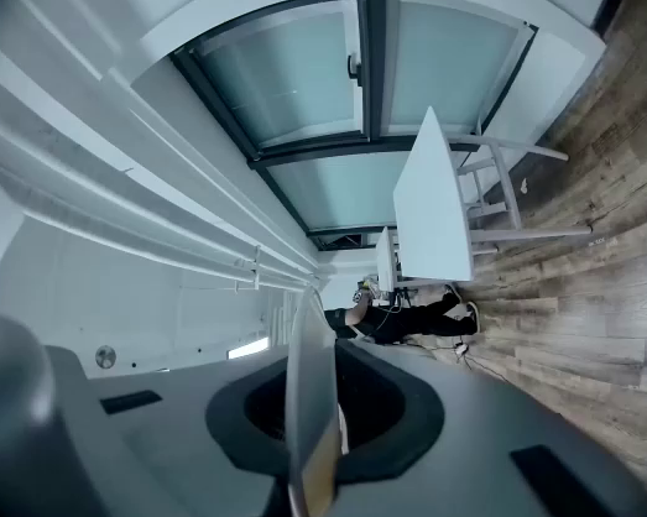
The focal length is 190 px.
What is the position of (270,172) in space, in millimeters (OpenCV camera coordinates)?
(-444, -708, 1436)

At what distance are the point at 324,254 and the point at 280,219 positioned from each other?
1.903 m

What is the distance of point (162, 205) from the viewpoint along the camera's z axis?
76.5 centimetres

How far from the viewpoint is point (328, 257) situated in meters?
3.614

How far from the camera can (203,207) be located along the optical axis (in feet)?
3.566

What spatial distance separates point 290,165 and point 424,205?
1078mm

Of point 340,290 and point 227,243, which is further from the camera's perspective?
point 340,290

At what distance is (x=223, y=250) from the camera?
4.324 feet

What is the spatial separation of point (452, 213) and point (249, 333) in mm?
3919

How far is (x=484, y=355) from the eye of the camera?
1144 millimetres

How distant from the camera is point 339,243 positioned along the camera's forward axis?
11.457 feet

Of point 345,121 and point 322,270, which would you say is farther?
point 322,270

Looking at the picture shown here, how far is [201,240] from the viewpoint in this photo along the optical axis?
108.9 cm

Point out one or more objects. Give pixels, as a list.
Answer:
- plate (311, 365)

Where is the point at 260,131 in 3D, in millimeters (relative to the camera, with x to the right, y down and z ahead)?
(-408, -804, 1024)

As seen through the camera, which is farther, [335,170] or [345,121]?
[335,170]

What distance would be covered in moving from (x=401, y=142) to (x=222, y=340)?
3454mm

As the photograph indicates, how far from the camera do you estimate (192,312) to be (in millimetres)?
2211
